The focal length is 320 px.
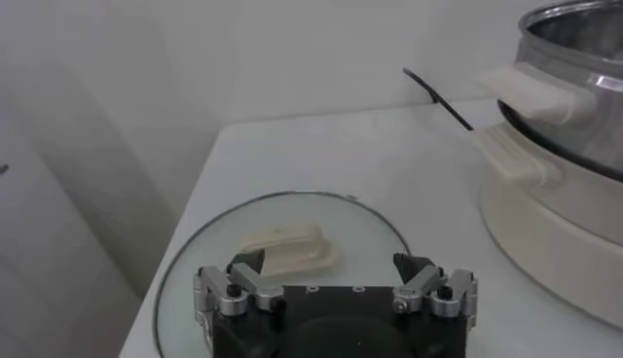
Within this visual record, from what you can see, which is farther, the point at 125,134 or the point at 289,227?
the point at 125,134

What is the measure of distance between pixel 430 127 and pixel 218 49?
41.5 cm

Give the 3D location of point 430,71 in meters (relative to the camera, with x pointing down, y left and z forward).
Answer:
(-0.214, -0.232, 0.628)

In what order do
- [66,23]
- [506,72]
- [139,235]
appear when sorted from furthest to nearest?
[139,235] > [66,23] > [506,72]

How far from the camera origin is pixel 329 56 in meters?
0.601

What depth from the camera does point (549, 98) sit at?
0.229 m

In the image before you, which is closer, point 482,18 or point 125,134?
point 482,18

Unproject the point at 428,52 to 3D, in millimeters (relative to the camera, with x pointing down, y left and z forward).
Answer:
(-243, -219, 604)

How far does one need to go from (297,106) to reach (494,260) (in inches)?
17.72

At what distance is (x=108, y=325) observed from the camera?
674 millimetres

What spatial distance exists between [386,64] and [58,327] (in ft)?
2.472

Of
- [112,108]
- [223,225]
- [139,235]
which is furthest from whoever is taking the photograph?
[139,235]

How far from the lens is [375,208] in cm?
43.2

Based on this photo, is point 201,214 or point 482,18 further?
point 482,18

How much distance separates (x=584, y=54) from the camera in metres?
0.220

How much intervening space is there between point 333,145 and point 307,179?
0.105 meters

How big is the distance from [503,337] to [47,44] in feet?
2.612

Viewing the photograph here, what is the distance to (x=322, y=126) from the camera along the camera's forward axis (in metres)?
0.623

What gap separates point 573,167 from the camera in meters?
0.245

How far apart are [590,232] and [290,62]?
1.675ft

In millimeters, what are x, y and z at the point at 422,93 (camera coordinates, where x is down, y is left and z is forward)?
(-177, -225, 656)

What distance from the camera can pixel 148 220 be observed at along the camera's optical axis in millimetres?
809

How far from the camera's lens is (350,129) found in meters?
0.605
